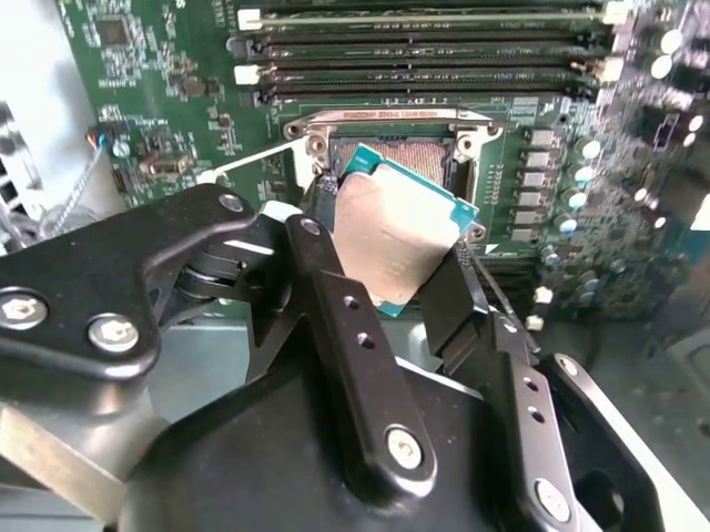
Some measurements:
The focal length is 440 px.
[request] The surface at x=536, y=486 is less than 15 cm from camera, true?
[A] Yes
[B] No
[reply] [A] Yes
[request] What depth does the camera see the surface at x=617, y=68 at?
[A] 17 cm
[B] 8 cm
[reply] [A] 17 cm
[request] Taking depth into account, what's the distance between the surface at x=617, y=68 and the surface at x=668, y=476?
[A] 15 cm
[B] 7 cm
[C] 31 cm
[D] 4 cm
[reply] [A] 15 cm
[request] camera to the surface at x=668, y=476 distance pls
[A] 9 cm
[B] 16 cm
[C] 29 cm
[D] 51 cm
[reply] [A] 9 cm
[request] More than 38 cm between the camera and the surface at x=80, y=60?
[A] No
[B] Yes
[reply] [A] No
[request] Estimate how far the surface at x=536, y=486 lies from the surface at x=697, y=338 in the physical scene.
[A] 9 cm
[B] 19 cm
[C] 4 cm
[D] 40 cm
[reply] [B] 19 cm
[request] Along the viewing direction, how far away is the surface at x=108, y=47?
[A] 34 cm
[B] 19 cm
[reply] [B] 19 cm
